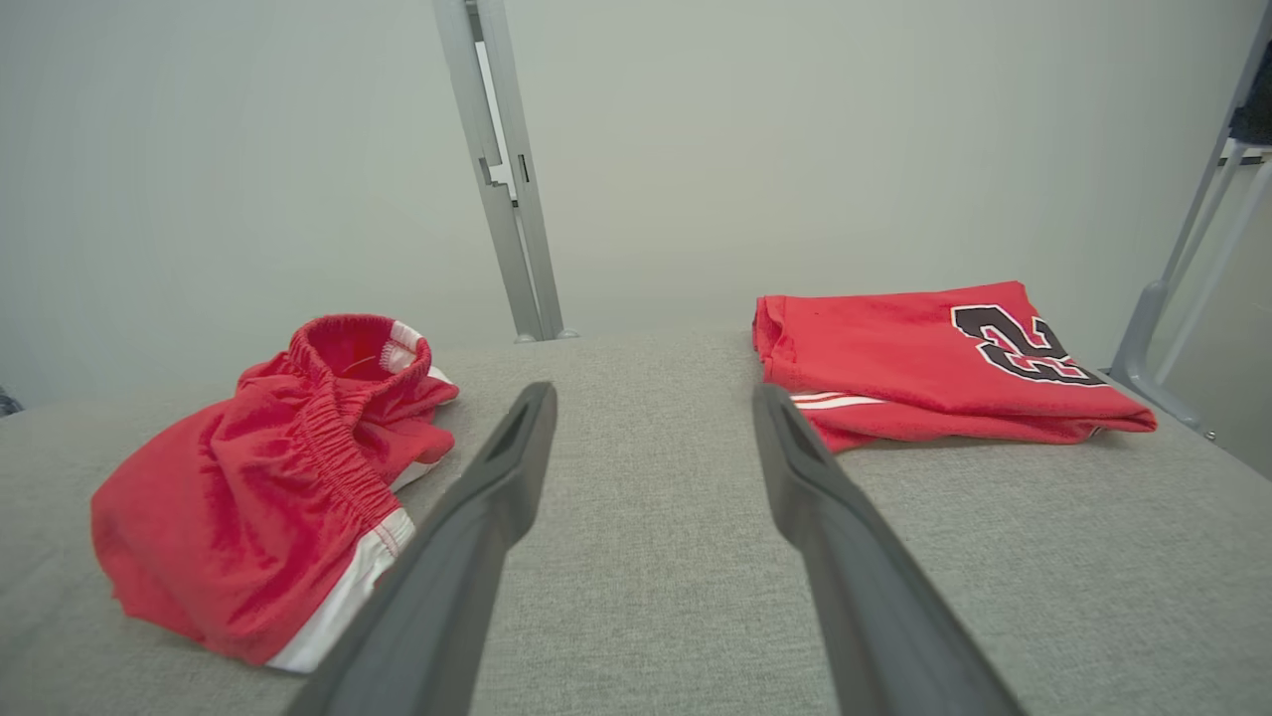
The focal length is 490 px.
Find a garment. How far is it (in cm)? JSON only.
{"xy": [268, 476], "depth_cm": 21.5}
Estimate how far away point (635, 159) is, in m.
0.66
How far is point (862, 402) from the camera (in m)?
0.30
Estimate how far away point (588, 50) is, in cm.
59.6
